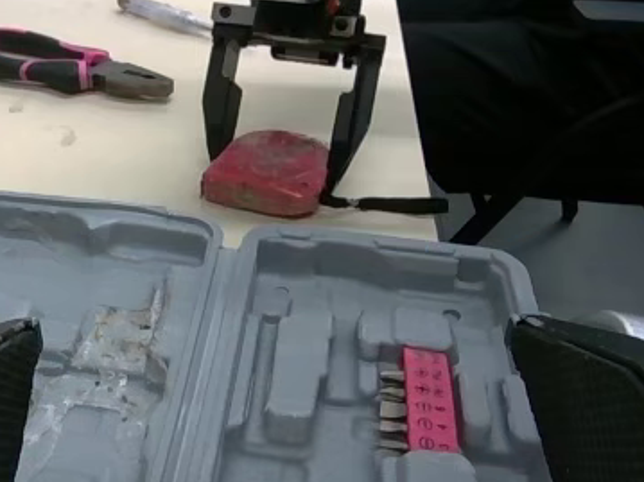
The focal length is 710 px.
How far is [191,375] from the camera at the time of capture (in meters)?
0.242

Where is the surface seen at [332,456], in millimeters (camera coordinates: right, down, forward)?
(3, 70, 229)

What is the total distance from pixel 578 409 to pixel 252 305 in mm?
198

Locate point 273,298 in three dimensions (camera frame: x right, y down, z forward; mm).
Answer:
(-20, 23, 283)

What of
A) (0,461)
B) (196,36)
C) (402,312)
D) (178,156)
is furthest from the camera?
(196,36)

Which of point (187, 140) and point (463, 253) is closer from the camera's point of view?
point (463, 253)

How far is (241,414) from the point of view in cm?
23.2

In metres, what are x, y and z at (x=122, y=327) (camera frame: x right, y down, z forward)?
(-0.077, 0.033, 0.267)

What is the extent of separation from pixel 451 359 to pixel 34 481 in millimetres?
150

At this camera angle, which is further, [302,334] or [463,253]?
[463,253]

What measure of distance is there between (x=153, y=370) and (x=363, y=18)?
19.3cm

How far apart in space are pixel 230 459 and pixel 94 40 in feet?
1.256

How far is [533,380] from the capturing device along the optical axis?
0.330ft

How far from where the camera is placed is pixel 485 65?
94.0 centimetres

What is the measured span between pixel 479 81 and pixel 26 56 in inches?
24.60

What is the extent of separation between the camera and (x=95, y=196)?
352 mm

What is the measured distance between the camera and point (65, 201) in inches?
12.00

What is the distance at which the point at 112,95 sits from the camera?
1.445ft

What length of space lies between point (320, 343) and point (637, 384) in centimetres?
18.7

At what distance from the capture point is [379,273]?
305 millimetres

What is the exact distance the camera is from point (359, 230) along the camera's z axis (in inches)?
13.63

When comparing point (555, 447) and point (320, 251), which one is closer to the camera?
point (555, 447)

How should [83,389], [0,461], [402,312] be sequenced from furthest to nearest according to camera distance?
[402,312], [83,389], [0,461]
